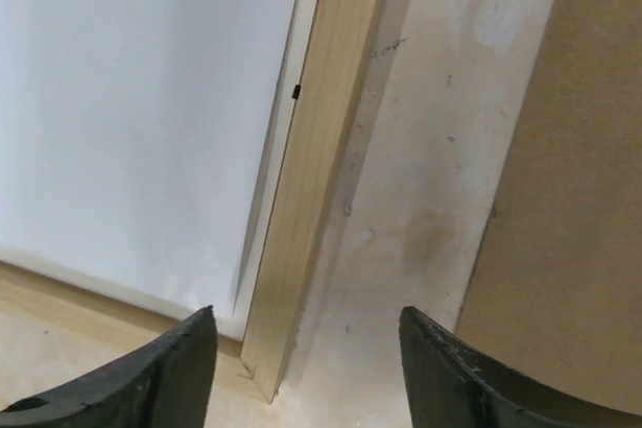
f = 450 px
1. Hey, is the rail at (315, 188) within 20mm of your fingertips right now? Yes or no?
no
